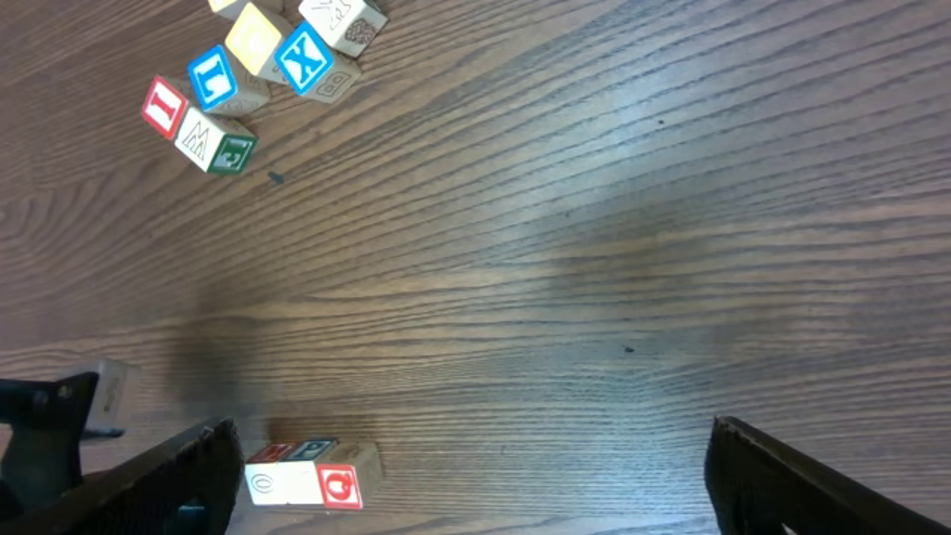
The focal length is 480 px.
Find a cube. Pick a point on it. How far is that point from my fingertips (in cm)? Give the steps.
Where the fingertips would meet: at (470, 442), depth: about 9.5 cm
Cube: at (216, 141), depth: about 29.3 cm
Forward = object depth - fingertip depth = 29.3 - 9.5 = 19.8 cm
Right of the fingertips: about -15.6 cm
Down from the fingertips: about -11.0 cm
Distance = sqrt(forward^2 + right^2 + down^2) = sqrt(19.8^2 + (-15.6)^2 + (-11.0)^2) = 27.5 cm
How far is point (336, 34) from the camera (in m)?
0.26
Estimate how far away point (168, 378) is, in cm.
38.1
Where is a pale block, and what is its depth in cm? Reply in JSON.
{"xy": [259, 31], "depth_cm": 27.1}
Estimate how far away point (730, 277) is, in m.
0.24
